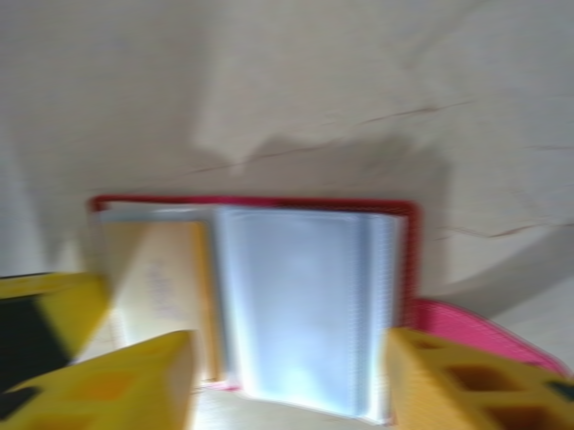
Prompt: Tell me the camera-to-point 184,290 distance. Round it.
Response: about 0.17 meters

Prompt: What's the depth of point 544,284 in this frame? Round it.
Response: about 0.13 meters

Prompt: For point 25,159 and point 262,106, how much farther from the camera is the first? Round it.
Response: about 0.05 meters

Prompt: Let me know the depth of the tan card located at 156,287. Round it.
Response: about 0.17 meters

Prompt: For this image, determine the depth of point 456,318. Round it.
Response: about 0.14 meters

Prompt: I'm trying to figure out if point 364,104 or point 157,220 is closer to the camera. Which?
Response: point 364,104

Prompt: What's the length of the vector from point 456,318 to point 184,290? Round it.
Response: about 0.12 meters

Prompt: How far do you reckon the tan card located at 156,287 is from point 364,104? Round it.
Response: about 0.13 meters

